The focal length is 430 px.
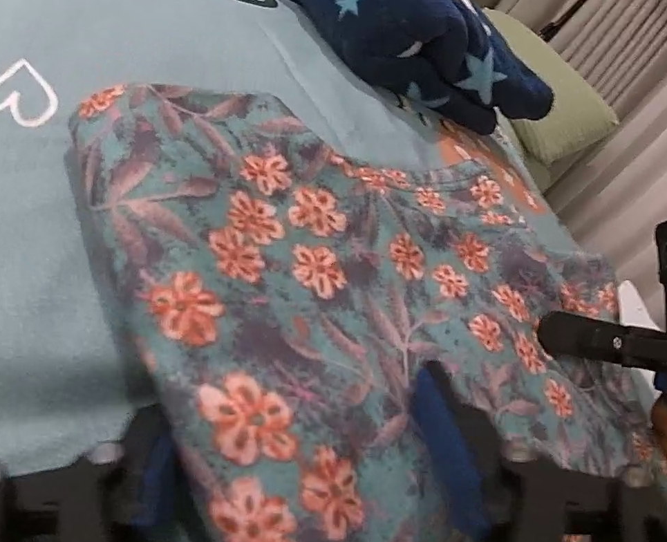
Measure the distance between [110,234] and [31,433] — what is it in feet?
0.177

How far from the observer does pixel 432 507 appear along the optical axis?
0.318 feet

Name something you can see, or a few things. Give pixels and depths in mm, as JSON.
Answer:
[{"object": "folded dark blue star-patterned fleece", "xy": [397, 21], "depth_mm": 254}, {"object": "teal floral garment", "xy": [300, 312], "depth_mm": 110}]

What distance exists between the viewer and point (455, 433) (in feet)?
0.287

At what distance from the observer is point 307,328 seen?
10.8 centimetres

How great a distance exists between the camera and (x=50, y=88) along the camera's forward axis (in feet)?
0.439

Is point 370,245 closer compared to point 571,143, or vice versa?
point 370,245

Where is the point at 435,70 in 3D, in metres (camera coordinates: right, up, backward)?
(0.080, 0.153, -0.292)

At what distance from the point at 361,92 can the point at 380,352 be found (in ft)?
0.683

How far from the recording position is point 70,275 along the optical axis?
0.335 ft

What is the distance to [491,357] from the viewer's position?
0.153 m

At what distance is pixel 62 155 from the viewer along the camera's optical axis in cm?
12.1

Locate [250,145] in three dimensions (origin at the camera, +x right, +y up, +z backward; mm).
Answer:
(-27, 41, -133)

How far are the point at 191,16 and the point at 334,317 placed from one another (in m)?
0.223

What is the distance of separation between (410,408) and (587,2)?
138.2cm

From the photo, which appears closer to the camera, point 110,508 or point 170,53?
point 110,508

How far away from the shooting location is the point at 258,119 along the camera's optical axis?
14.2 cm
